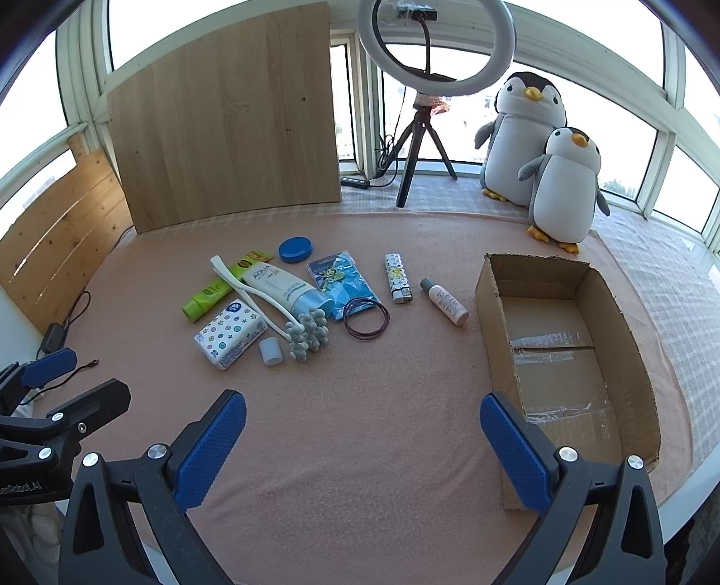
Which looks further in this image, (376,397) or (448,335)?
(448,335)

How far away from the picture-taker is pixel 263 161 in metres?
0.47

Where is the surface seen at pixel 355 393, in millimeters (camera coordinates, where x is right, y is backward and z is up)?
(-5, -257, -97)

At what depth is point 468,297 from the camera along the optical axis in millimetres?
331

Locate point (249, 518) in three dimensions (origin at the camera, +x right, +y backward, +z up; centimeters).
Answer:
(-9.9, -17.1, -19.6)

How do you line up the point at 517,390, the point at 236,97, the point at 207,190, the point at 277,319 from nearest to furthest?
the point at 517,390 < the point at 277,319 < the point at 236,97 < the point at 207,190

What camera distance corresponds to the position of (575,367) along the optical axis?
0.24m

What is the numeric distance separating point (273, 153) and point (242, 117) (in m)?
0.10

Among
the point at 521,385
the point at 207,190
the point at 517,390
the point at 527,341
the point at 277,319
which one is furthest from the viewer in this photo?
the point at 207,190

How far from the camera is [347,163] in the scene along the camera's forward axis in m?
0.61

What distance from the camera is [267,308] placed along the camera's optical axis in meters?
0.34

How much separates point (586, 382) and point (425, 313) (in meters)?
0.21

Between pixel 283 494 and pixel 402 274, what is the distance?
0.923 feet

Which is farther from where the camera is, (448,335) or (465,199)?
(465,199)

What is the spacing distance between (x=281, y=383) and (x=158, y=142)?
1.896 ft

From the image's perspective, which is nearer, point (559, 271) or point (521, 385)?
point (521, 385)

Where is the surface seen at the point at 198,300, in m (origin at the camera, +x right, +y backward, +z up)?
(-0.214, -0.328, -0.008)

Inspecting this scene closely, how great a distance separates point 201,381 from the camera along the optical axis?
272 millimetres

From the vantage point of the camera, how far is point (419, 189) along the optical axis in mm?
543

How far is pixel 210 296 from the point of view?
33.8 cm

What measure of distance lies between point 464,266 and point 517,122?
32.4cm

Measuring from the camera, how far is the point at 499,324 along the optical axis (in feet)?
0.76

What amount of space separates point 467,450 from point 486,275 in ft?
0.59
